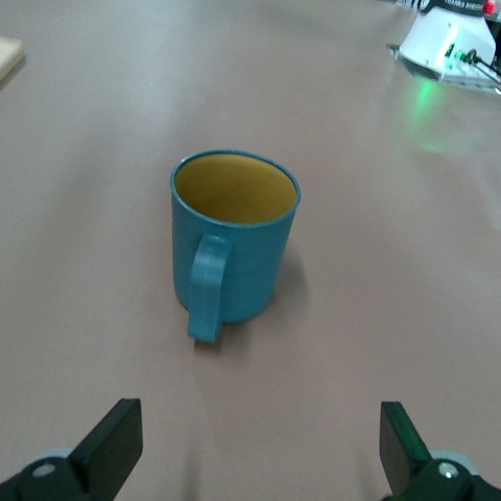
Operator: In this image, which way should the gripper move vertically to get farther from the cup? Answer up or down.
Robot: down
Operator: Given the fingertips' 0.22 metres straight-line range, does the handle lie in range? Reply YES or NO.
Robot: YES
Operator: As pictured, is the cup to the left or the right of the gripper fingers?
Robot: left
Operator: Would the gripper fingertips undershoot the cup given a forward move of 0.08 metres? Reply YES or NO.
Robot: YES
